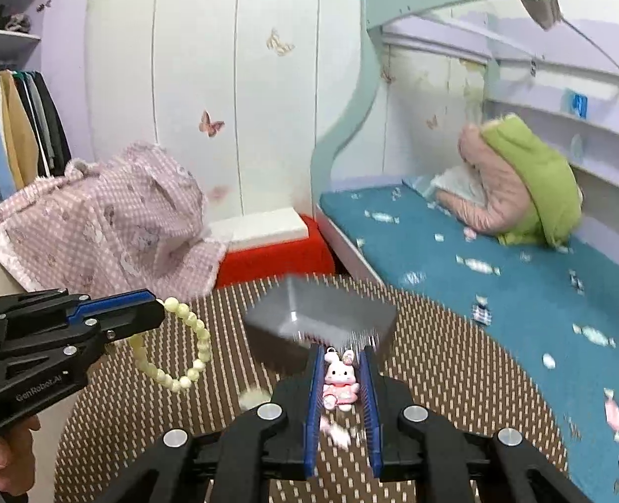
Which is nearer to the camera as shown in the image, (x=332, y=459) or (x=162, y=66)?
(x=332, y=459)

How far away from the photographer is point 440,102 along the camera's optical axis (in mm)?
1571

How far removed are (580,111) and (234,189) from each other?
1830 mm

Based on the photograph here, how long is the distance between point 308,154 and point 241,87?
503 mm

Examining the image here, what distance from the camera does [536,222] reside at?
1.04m

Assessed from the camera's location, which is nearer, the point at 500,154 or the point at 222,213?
the point at 500,154

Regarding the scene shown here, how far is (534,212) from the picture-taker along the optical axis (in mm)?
1031

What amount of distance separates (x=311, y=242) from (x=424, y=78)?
115.5 cm

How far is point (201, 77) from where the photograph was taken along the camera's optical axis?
1.24 m

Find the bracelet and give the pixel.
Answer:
[190, 347]

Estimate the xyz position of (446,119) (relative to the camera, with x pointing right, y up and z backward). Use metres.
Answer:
(0.810, 0.829, -1.630)

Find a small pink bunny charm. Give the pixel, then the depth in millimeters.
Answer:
[340, 377], 118 millimeters

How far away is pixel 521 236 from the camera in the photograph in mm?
1117

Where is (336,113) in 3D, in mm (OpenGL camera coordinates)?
(127, 719, -1489)

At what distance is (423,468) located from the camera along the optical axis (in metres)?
0.06

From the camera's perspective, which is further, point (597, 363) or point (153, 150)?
point (153, 150)

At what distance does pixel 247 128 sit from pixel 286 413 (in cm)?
152.6

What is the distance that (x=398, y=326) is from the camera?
38.6 cm

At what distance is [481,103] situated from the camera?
1.62 metres
